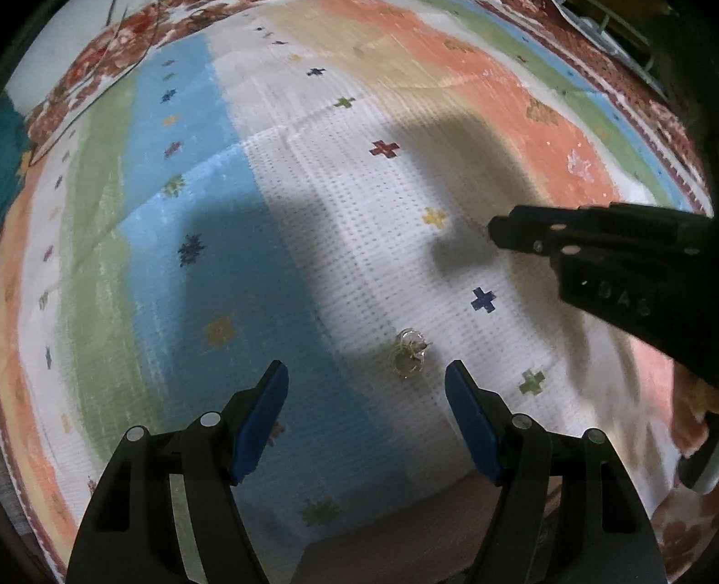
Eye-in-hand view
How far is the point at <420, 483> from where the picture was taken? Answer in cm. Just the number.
12.4
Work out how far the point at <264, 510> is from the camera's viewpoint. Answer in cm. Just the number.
11.4
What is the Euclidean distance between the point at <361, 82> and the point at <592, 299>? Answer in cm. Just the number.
23.5
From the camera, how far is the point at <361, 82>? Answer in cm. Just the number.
19.2
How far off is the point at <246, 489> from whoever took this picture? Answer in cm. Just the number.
11.7
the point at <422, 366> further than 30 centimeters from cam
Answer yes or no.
no
